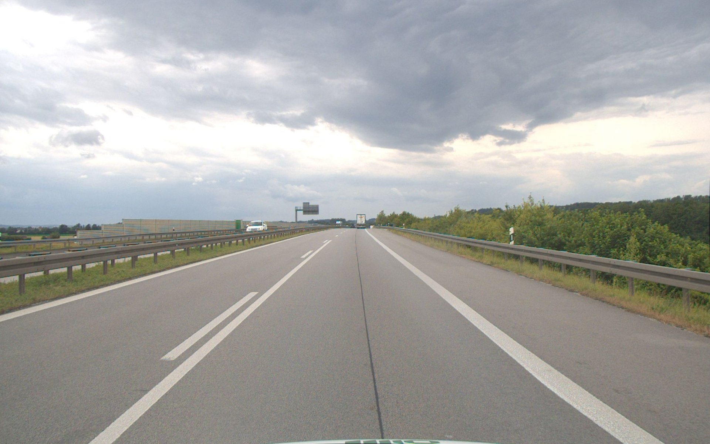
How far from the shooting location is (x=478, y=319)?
953cm

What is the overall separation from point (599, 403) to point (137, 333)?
5.82 m

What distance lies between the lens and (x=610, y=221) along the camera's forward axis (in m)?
22.3

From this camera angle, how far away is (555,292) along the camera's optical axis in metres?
13.0

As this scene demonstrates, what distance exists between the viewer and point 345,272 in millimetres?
17881

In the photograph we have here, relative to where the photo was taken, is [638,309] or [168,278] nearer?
[638,309]

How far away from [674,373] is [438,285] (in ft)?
27.5

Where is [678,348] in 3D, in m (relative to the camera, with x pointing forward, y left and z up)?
(7.40, -3.94, -1.54)

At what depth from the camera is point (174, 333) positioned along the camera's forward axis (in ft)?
26.3

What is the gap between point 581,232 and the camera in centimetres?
2668

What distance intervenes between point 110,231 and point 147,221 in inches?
410

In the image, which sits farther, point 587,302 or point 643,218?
point 643,218

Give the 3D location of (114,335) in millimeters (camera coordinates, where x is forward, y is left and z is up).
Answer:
(7879, 3254, -1477)

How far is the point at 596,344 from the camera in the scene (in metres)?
7.61

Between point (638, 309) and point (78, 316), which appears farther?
point (638, 309)

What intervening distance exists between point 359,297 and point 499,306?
2.78m

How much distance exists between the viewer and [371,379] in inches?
235

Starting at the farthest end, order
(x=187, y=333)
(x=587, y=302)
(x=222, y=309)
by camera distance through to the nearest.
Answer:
(x=587, y=302) > (x=222, y=309) > (x=187, y=333)

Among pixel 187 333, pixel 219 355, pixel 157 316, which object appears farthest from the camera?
pixel 157 316

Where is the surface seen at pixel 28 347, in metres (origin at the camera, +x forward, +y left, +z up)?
(7.00, 3.89, -1.44)

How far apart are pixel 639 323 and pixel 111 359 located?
24.5ft

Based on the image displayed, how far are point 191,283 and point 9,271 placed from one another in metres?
4.30

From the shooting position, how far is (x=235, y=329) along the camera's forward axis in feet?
27.6
